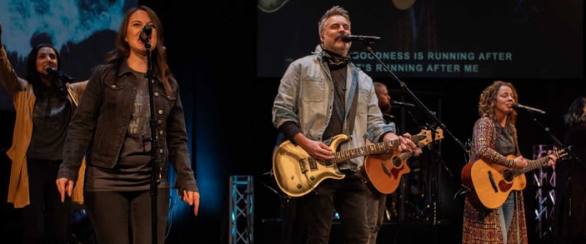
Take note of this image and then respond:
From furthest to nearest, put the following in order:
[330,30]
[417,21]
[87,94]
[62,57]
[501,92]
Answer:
1. [417,21]
2. [62,57]
3. [501,92]
4. [330,30]
5. [87,94]

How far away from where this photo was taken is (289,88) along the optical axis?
438 centimetres

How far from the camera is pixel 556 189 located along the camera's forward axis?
7.58m

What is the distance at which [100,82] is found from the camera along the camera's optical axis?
349 cm

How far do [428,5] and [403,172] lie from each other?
13.0 feet

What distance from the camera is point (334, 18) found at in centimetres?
445

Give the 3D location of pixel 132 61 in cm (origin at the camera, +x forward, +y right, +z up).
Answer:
(363, -80, 30)

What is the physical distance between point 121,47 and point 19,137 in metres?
2.21

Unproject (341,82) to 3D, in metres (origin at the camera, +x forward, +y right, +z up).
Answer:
(4.43, 0.30, 0.24)

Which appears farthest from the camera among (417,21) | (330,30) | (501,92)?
(417,21)

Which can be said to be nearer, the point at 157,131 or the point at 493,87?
the point at 157,131

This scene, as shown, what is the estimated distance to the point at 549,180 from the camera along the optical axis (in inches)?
357

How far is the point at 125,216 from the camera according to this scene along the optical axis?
3398 millimetres

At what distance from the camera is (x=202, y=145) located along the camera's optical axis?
981cm

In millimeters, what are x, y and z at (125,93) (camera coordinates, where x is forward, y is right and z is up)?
(3493, -804, 136)

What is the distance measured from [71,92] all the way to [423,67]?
17.2 feet

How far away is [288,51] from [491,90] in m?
3.67

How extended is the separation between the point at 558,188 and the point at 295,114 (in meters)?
4.23

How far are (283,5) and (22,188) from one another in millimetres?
4926

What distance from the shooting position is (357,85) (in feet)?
14.6

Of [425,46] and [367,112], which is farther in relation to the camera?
[425,46]

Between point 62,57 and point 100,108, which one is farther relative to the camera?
point 62,57

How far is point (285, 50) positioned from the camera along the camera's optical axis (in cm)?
954
